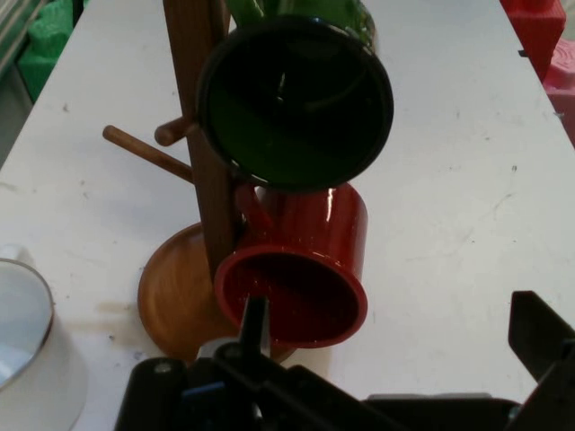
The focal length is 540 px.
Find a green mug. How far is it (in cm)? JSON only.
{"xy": [296, 99], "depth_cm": 32.4}
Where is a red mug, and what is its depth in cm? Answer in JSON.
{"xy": [310, 256], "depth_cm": 31.9}
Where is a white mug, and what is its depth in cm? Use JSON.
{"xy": [42, 367], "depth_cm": 32.7}
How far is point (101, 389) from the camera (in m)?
0.40
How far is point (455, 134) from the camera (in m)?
0.59
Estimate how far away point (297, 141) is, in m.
0.30
